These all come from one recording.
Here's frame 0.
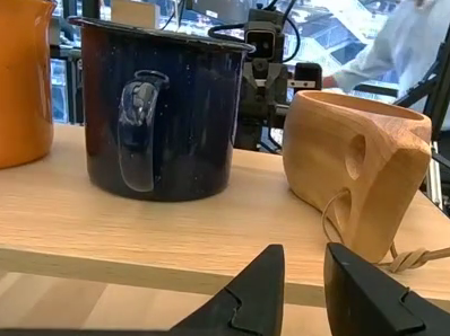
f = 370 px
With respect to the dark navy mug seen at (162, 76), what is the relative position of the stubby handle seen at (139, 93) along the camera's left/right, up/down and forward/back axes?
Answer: Left: 0.005m; down: 0.013m; back: 0.016m.
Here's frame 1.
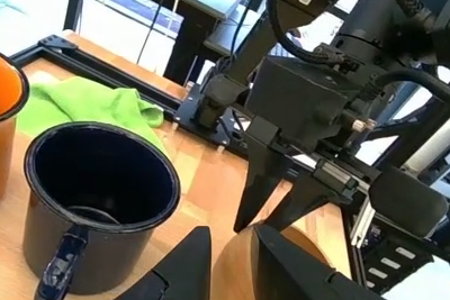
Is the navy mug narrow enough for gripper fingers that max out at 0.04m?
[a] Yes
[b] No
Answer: b
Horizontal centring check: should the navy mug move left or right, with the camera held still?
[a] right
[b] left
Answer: a
